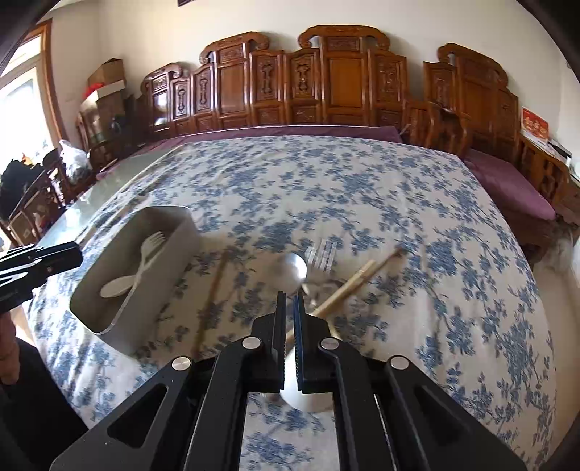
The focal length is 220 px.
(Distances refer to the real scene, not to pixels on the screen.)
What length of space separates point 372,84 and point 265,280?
48.33 inches

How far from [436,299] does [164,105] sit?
6.524ft

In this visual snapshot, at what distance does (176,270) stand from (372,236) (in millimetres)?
260

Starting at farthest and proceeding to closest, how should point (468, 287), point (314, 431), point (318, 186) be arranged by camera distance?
point (318, 186)
point (468, 287)
point (314, 431)

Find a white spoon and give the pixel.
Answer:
[308,398]

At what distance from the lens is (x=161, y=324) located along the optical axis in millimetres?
215

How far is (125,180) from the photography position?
591 mm

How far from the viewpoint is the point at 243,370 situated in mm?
64

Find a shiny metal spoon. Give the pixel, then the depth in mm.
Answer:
[294, 270], 250 mm

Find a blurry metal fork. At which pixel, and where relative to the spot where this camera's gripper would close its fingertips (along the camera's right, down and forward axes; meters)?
[322,255], offset (0.040, -0.023, 0.141)

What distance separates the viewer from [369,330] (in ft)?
0.637

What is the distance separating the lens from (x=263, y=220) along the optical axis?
1.091 ft

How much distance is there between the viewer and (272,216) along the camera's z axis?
1.106ft

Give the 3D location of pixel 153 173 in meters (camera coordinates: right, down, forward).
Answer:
(-0.414, -0.219, 0.566)

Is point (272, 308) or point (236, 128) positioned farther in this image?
point (236, 128)

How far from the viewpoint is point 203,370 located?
68mm

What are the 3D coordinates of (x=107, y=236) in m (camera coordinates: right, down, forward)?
(-0.385, -0.017, 0.359)

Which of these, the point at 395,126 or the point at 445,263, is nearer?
the point at 445,263

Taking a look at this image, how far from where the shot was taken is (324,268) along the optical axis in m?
0.255

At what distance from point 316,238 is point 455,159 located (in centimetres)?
54.1
